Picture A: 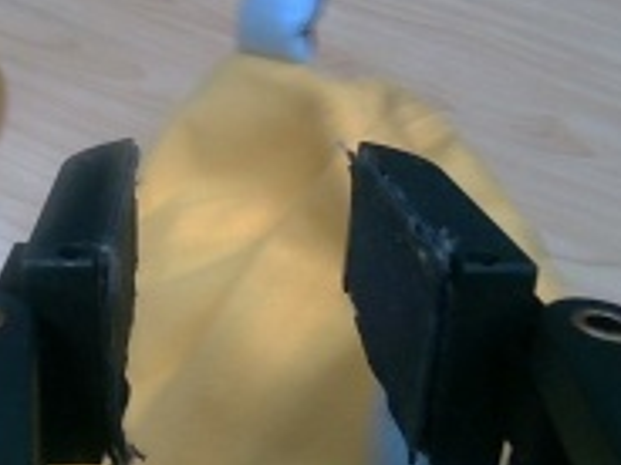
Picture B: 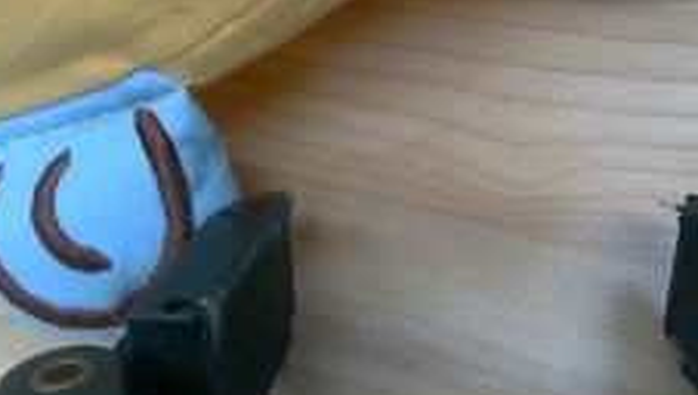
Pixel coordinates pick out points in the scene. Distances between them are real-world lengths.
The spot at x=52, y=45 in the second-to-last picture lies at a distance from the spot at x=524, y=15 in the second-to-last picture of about 272 millimeters.
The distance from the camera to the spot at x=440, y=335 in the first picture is 78 millimeters.
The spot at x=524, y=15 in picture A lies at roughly 447 millimeters from the camera.
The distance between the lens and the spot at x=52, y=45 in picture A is 367 millimeters.
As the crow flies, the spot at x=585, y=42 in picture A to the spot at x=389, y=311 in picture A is 395 millimeters.
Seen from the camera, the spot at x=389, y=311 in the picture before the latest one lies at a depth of 90 millimeters.
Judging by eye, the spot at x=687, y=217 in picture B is 84 millimeters from the camera.
